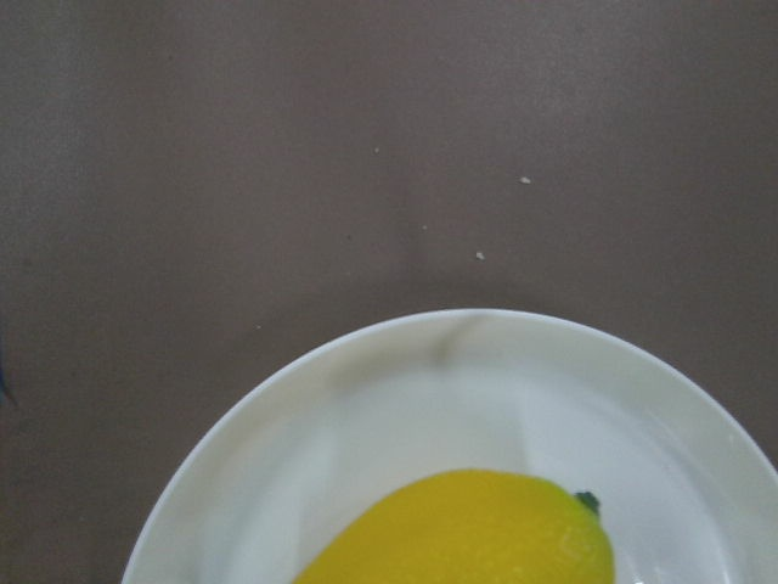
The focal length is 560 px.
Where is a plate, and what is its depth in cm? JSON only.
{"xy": [409, 398], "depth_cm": 16.1}
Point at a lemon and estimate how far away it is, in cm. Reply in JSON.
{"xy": [457, 526], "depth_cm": 15.1}
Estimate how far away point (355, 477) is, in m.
0.16
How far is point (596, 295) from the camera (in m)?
0.17
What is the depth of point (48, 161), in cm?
16.9
